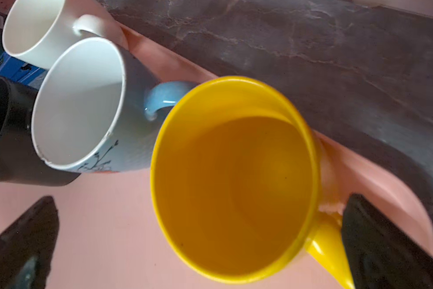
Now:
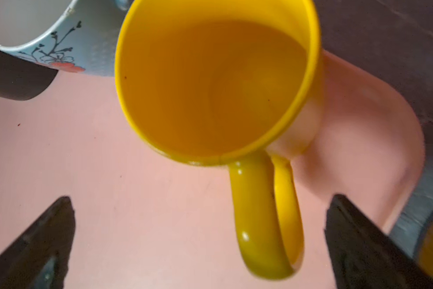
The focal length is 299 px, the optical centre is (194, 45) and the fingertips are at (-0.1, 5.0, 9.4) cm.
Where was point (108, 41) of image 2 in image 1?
[140, 149]
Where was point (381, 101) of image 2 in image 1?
[391, 191]
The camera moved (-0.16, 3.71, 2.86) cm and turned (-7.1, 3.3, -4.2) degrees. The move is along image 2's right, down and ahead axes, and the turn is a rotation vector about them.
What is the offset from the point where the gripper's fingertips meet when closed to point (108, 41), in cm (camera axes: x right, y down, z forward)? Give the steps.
Match in image 1: (140, 149)
Lens distortion: small, but non-square pixels can throw off triangulation
Depth by eye ≈ 16.5 cm
Right of the camera = (x − centre x) × depth ÷ focal length = (108 − 194) × 16.5 ÷ 299 = -4.7 cm
Down from the camera = (y − centre y) × depth ÷ focal length = (41 − 45) × 16.5 ÷ 299 = -0.2 cm
Offset = (right, down, depth) − fingertips = (-4.7, -0.2, 16.5) − (-0.1, 5.0, 9.4) = (-4.6, -5.2, 7.1) cm
Would the fingertips close on that exact spot? no
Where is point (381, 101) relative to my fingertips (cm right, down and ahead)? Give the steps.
Match in image 1: (391, 191)
Lens distortion: small, but non-square pixels can throw off triangulation
Depth by eye ≈ 16.4 cm
Right of the camera ≈ 10.3 cm
Down from the camera ≈ 2.9 cm
Offset = (right, down, depth) − fingertips = (10.3, 2.9, 16.4) − (-0.1, 5.0, 9.4) = (10.4, -2.1, 7.0) cm
Would the fingertips close on that exact spot? no
